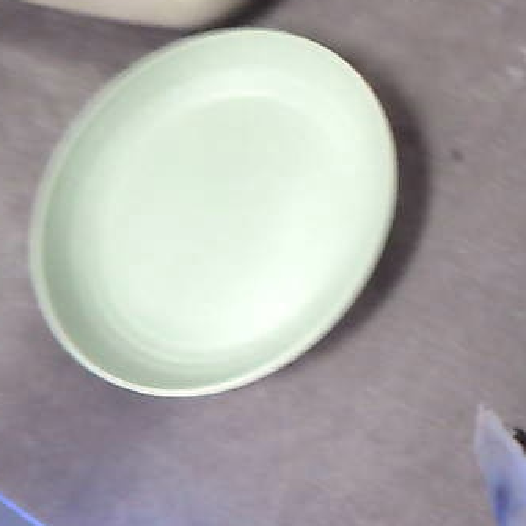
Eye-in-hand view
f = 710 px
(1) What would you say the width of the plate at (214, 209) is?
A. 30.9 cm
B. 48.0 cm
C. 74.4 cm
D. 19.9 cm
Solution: D. 19.9 cm
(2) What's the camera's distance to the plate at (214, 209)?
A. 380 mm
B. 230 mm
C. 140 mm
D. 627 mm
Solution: A. 380 mm
